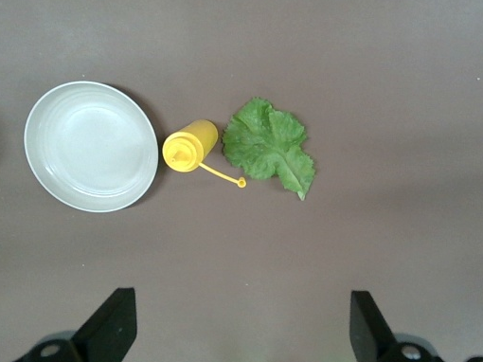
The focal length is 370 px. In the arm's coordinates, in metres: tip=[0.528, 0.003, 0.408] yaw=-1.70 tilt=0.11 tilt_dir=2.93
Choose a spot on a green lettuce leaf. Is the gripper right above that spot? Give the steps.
Green lettuce leaf: at (262, 137)
Where the gripper would land: (262, 147)
Gap right in the picture ≈ 0.000 m
Gap up in the picture ≈ 0.014 m
Picture right, in the arm's axes = (cos(yaw), sin(yaw)) = (cos(-1.70), sin(-1.70)) = (-0.129, -0.992)
Picture up, in the arm's axes = (-sin(yaw), cos(yaw)) = (0.992, -0.129)
Move = gap right × picture right + gap up × picture up = 0.000 × (-0.129, -0.992) + 0.014 × (0.992, -0.129) = (0.014, -0.002) m
New position = tip + move = (0.528, 0.003) + (0.014, -0.002) = (0.542, 0.001) m
Length of the move = √(0.014² + (-0.002)²) = 0.014 m
Lined up (within 0.02 m)? 0.014 < 0.02, so yes
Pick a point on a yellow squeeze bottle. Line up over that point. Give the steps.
Yellow squeeze bottle: at (188, 145)
Where the gripper would land: (262, 147)
Gap right in the picture ≈ -0.079 m
Gap up in the picture ≈ 0.026 m
Picture right, in the arm's axes = (cos(yaw), sin(yaw)) = (cos(-1.70), sin(-1.70)) = (-0.129, -0.992)
Picture up, in the arm's axes = (-sin(yaw), cos(yaw)) = (0.992, -0.129)
Move = gap right × picture right + gap up × picture up = -0.079 × (-0.129, -0.992) + 0.026 × (0.992, -0.129) = (0.036, 0.075) m
New position = tip + move = (0.528, 0.003) + (0.036, 0.075) = (0.564, 0.078) m
Length of the move = √(0.036² + 0.075²) = 0.083 m
Already lined up (within 0.02 m)? 0.083 ≥ 0.02, so no
